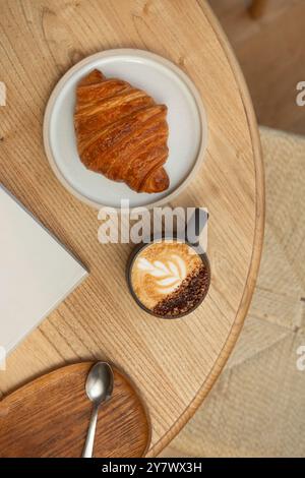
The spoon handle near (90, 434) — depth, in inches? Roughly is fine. roughly 34 in
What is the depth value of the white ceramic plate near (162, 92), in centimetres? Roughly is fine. roughly 87 cm
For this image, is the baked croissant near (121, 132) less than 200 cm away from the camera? yes
